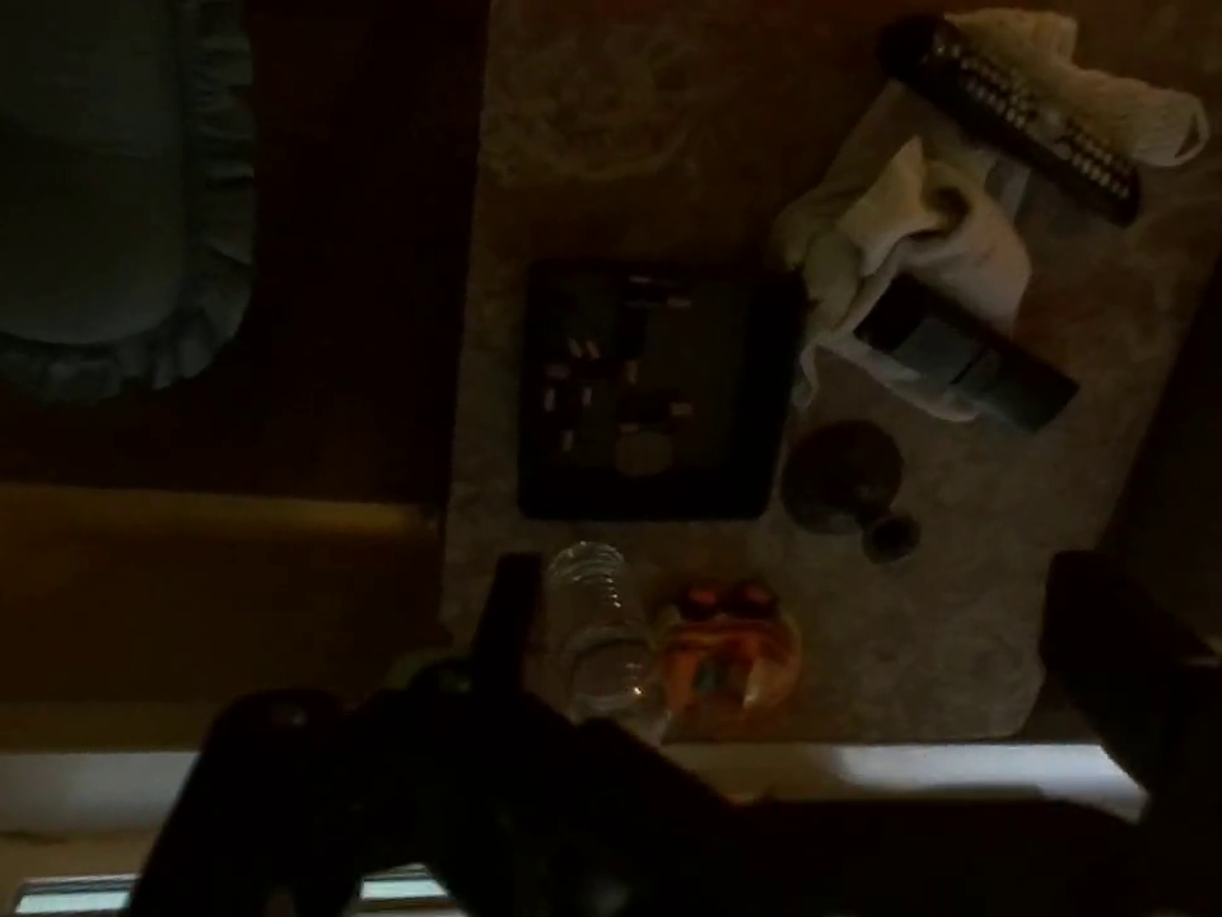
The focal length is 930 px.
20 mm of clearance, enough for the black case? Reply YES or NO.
NO.
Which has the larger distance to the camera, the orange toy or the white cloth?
I'd go with the orange toy.
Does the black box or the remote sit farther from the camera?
The black box is farther.
